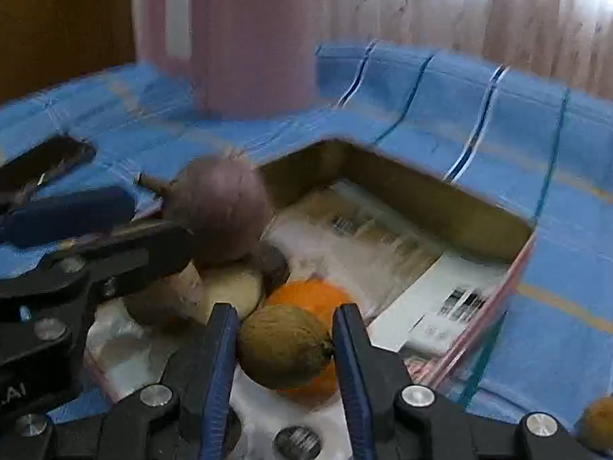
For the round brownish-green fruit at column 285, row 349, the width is 3 centimeters.
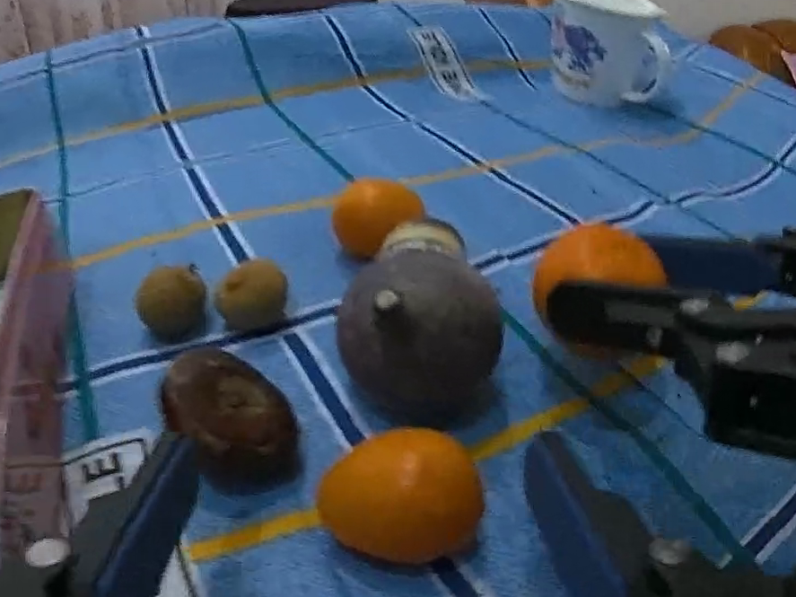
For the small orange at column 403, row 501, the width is 4 centimeters.
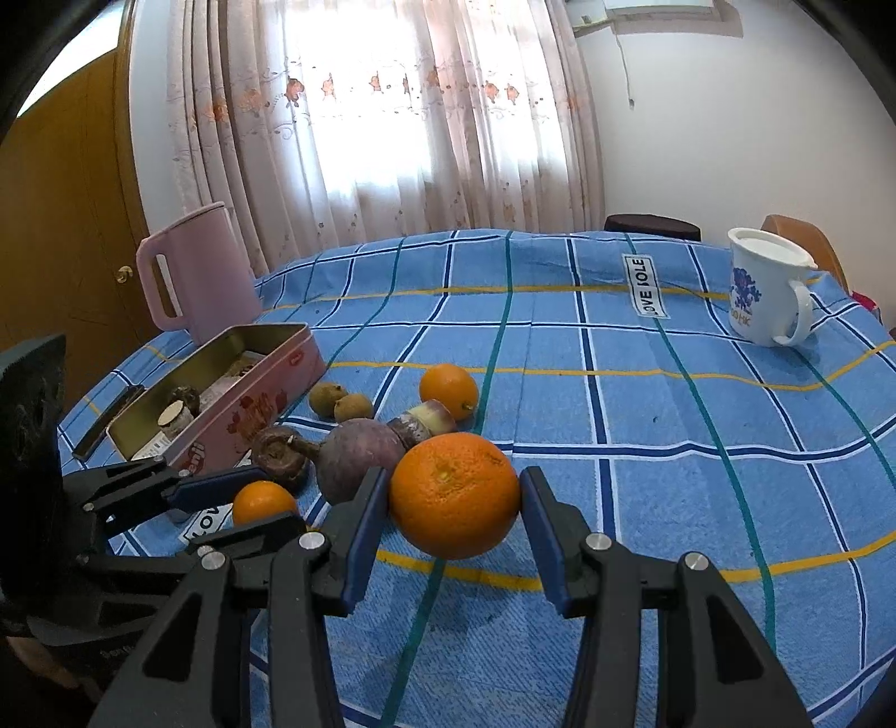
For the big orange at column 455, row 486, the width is 4 centimeters.
